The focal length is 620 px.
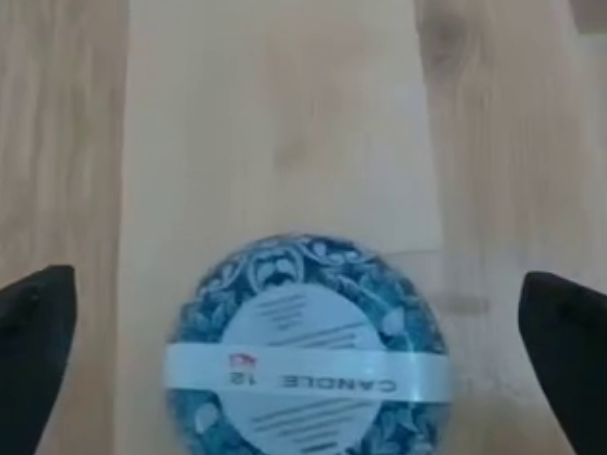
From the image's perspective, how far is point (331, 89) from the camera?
0.593 ft

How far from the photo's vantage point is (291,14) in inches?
7.39

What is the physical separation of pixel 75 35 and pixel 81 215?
0.200 ft

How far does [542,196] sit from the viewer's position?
170mm

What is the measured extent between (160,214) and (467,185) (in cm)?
8.5

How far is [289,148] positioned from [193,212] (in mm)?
33

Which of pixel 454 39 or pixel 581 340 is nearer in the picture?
pixel 581 340

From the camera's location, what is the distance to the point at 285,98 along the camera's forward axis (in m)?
0.181

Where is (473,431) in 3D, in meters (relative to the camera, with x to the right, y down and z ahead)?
(0.040, 0.048, 0.156)

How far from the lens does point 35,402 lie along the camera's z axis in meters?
0.089

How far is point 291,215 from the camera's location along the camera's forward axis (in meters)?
0.172

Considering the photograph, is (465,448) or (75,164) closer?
(465,448)

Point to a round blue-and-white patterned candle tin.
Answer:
[304,373]

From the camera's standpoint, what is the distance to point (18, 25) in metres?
0.193

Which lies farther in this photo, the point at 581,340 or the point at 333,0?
the point at 333,0

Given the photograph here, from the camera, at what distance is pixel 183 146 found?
0.179m

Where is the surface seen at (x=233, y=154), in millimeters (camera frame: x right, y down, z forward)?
(-20, -21, 177)

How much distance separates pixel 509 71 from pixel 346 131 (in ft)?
0.159
